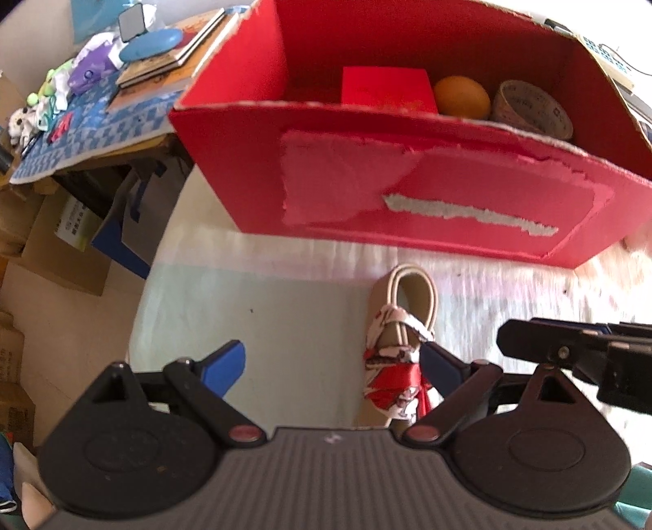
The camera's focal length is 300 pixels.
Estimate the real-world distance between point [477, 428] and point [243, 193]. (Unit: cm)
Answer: 17.2
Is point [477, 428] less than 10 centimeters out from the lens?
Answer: yes
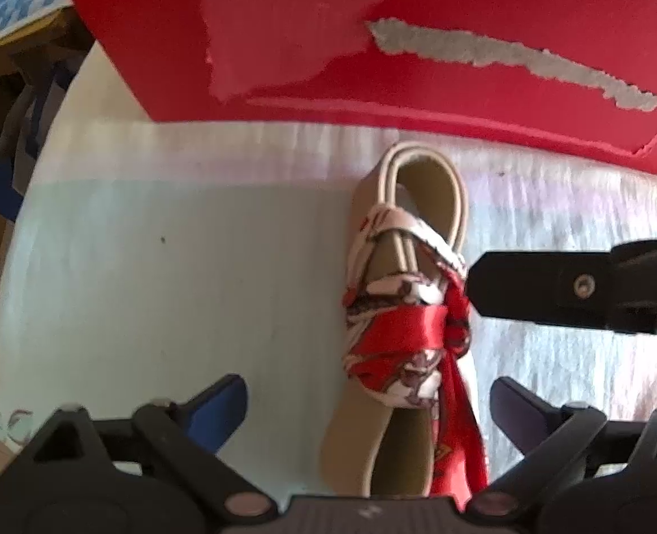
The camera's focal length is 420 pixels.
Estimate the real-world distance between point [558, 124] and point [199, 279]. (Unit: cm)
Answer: 16.7
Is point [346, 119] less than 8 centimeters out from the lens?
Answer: no
